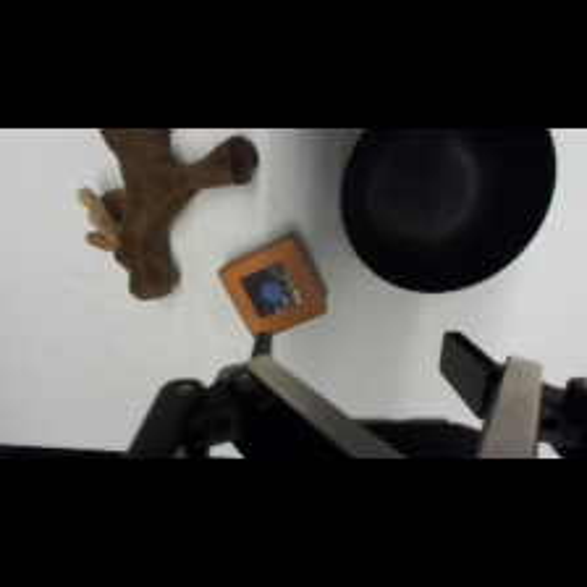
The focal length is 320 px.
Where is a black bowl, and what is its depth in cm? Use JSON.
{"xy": [449, 203], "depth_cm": 33.4}
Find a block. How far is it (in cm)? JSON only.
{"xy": [271, 289], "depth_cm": 33.9}
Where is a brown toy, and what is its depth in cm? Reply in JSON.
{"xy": [155, 203], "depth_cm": 30.1}
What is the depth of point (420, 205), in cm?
33.6
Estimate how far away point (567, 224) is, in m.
0.334
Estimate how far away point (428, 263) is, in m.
0.337
